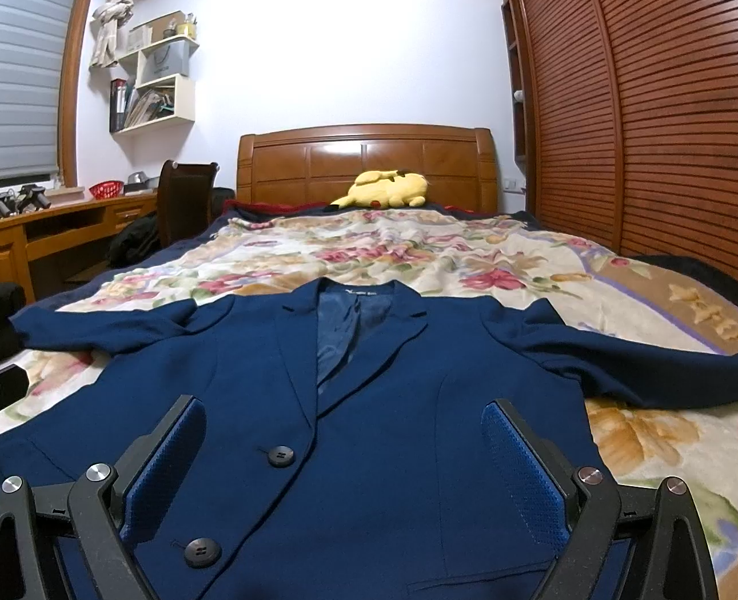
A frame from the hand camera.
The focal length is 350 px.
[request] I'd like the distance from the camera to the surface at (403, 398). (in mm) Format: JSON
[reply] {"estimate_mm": 295}
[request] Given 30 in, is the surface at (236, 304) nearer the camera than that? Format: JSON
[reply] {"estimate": true}
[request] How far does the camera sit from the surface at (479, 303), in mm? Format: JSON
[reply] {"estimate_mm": 468}
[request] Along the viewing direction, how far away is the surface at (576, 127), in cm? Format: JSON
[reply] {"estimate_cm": 106.2}
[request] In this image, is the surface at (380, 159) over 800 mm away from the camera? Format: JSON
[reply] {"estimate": true}
